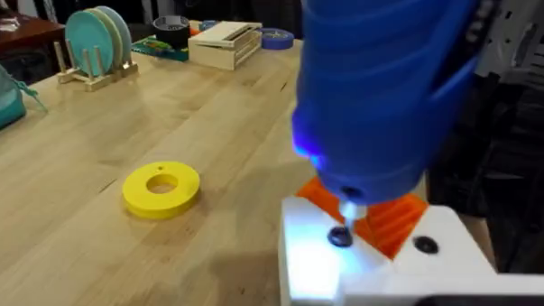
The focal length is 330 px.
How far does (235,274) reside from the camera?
0.319m

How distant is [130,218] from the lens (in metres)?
0.365

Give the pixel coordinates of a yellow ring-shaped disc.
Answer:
(162, 187)

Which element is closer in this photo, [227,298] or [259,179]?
[227,298]

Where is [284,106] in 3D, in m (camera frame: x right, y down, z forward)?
(0.024, -0.086, 0.616)

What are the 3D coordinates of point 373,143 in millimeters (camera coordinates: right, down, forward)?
(26, -3, 86)

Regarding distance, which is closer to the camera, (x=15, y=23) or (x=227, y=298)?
(x=227, y=298)

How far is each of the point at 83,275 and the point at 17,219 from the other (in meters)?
0.117

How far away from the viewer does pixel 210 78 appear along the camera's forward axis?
696mm

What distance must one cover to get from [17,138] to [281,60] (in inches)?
22.23

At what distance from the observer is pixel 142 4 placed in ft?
8.705

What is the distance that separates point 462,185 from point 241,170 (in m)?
0.291

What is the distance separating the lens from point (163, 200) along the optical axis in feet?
1.216

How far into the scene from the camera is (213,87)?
25.98 inches

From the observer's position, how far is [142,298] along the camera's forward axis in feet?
0.955

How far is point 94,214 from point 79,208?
20 mm

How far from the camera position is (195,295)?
29.8 centimetres

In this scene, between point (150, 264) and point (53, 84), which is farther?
point (53, 84)
